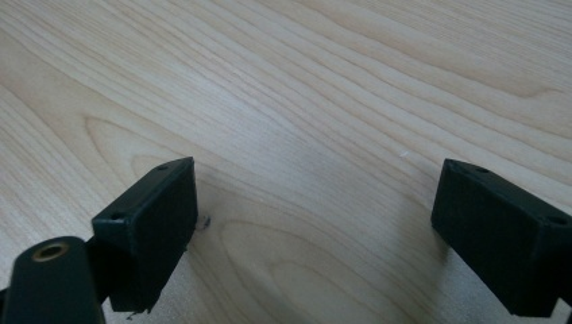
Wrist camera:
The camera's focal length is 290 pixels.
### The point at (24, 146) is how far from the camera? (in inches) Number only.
4.5

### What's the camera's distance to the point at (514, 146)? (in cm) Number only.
11.3

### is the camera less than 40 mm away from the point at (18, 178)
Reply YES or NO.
NO.

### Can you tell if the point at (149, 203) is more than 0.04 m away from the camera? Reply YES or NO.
YES.

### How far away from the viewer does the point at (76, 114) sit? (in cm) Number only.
12.2

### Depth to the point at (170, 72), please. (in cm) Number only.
13.2

